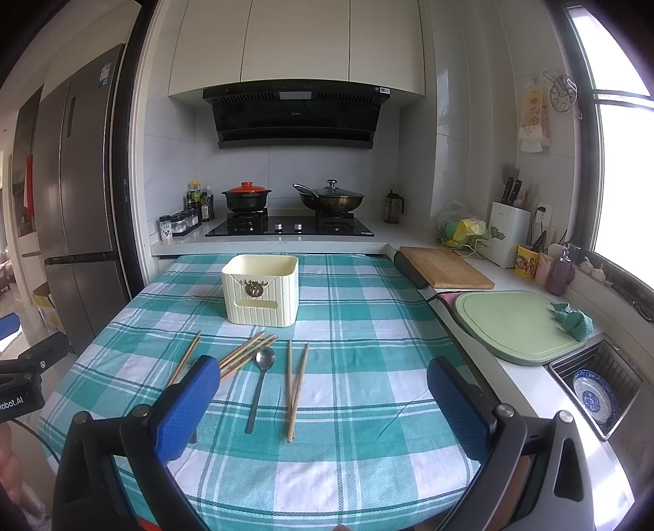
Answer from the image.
Given the wooden board at 445,268 and the wok at 329,199, return the one farther from the camera. Use a full sentence.
Answer:
Of the wooden board at 445,268 and the wok at 329,199, the one farther from the camera is the wok.
What's the depth of the cream utensil holder at 261,289 in this frame? Use a full sentence.
Answer:
Relative to the camera, the cream utensil holder at 261,289 sits at a depth of 50.4cm.
depth from camera for the checked tablecloth at 360,326
Use a full sentence.
Answer:
Judging by eye, the checked tablecloth at 360,326 is 55.8cm from the camera.
